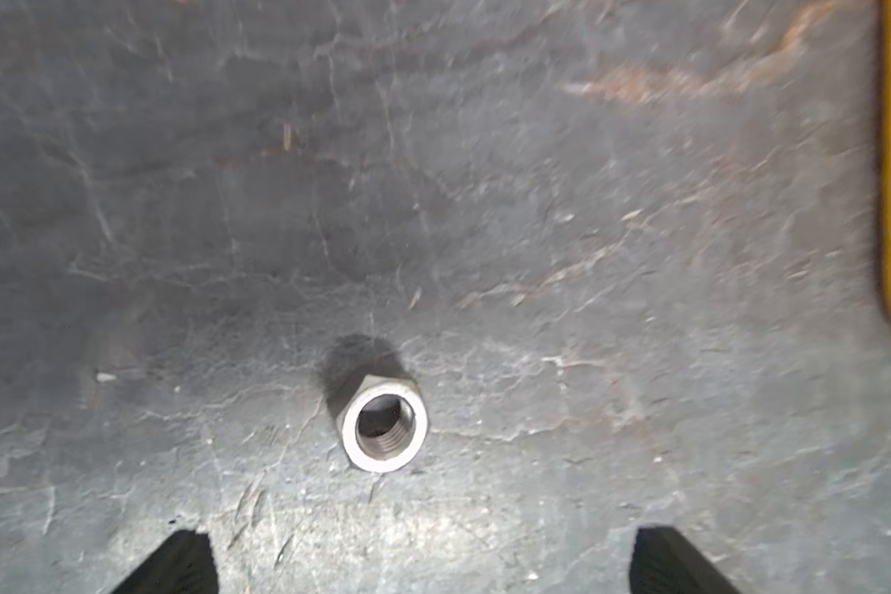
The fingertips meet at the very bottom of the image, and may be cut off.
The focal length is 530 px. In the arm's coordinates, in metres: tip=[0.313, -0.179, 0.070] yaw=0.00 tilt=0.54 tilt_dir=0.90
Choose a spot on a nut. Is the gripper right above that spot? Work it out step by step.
Nut: pixel (384, 420)
Where the gripper would land: (353, 465)
Error right in the image ≈ 0.012 m
Error up in the image ≈ 0.007 m
Image right, in the arm's axes = (cos(yaw), sin(yaw)) = (cos(0.00), sin(0.00)) = (1.000, 0.000)
Image up, in the arm's axes = (-sin(yaw), cos(yaw)) = (0.000, 1.000)
Move = error right × image right + error up × image up = 0.012 × (1.000, 0.000) + 0.007 × (0.000, 1.000) = (0.012, 0.007) m
Target = tip + move = (0.313, -0.179) + (0.012, 0.007) = (0.325, -0.172) m
Distance to move = √(0.012² + 0.007²) = 0.014 m
Lined up (within 0.02 m)? 0.014 < 0.02, so yes
